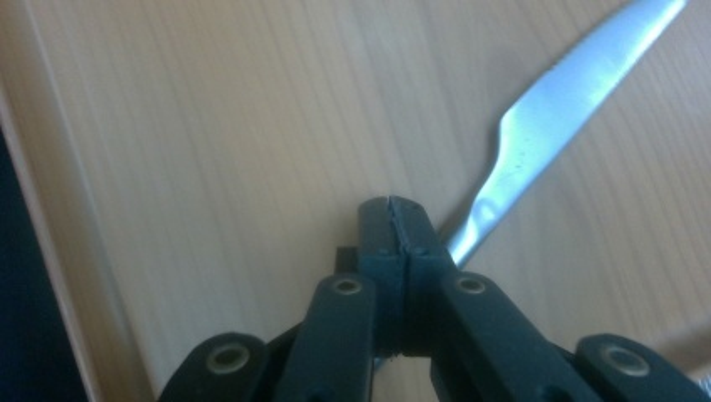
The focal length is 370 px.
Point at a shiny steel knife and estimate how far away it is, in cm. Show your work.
Position in the image: (569, 108)
Edges: (525, 92), (574, 135)
Size in the image = √((574 − 525)² + (135 − 92)²) = 65 px
Real size ≈ 2.3 cm
Depth = focal length × real size / size in the image = 370 × 2.3 / 65 = 13.1 cm
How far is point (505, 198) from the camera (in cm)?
12.3
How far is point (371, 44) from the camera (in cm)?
11.9
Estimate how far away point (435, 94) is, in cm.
12.1
